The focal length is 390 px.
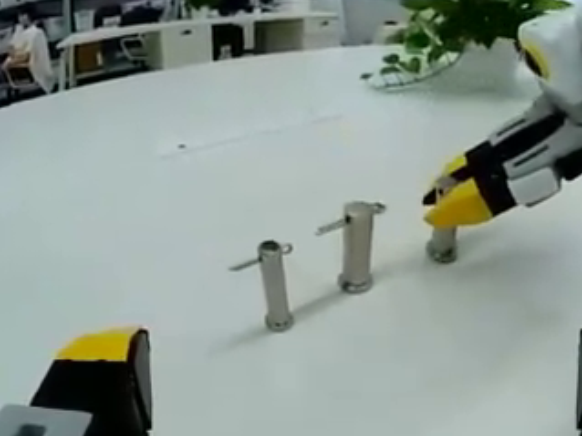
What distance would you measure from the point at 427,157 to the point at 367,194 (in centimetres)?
12.8

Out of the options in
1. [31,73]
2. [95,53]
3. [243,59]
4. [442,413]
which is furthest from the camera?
[95,53]

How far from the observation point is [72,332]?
0.772 ft

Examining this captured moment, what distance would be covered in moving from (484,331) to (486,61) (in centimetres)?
67.6

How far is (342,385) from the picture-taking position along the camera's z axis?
20.6cm

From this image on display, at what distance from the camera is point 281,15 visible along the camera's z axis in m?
3.192

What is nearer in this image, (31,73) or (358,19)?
(358,19)

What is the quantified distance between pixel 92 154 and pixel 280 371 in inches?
16.94

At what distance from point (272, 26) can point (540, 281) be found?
12.855 feet

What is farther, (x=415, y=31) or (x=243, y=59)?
(x=243, y=59)

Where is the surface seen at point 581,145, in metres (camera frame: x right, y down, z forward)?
(0.172, -0.039, 0.180)

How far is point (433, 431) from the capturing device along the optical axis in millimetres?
173

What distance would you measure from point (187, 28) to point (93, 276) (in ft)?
9.503

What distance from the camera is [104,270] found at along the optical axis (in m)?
0.294

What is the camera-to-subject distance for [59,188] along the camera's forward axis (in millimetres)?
413

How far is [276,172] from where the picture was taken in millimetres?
435

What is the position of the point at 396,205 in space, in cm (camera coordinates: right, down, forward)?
(10.3, -1.2, 36.7)

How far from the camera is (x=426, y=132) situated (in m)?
0.529

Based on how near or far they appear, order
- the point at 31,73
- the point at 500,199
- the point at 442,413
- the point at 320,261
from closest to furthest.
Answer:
the point at 442,413
the point at 500,199
the point at 320,261
the point at 31,73

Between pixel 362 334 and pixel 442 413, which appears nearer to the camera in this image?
pixel 442 413

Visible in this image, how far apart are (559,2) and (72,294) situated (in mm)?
904

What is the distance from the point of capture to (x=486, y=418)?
0.564 ft

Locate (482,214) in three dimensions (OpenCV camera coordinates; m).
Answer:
(0.126, 0.000, 0.234)
